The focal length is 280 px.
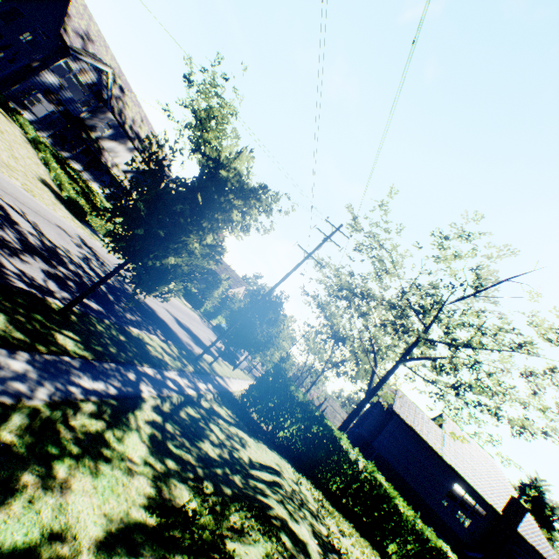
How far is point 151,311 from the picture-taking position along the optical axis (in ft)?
53.1

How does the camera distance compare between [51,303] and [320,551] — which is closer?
[51,303]

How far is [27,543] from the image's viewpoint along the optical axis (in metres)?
2.90

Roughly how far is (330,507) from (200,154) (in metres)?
34.4

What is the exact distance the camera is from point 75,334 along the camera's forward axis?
6785 millimetres

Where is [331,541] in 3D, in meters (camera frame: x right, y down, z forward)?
(1.67, 8.39, 8.96)

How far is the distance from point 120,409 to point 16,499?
2985 millimetres

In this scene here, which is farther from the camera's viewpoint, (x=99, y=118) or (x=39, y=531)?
(x=99, y=118)

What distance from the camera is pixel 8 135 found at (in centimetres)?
1772

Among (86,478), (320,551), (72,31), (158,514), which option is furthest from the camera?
(72,31)

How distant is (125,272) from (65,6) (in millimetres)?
27024

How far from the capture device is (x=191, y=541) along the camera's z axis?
442 cm

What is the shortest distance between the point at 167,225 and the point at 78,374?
3715 mm

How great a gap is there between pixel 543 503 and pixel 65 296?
76.9 meters

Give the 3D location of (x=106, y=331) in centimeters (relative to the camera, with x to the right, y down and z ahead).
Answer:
(-521, 156, 841)

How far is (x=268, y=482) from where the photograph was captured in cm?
917

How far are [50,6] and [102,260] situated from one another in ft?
92.3

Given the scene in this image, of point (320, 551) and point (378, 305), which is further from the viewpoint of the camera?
point (378, 305)

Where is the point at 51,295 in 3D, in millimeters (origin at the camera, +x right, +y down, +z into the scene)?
(-6154, 435, 7531)

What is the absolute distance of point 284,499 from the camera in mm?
8758

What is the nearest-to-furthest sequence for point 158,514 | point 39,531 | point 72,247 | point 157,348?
point 39,531 < point 158,514 < point 157,348 < point 72,247

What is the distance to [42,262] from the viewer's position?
342 inches

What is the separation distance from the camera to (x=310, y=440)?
1557cm
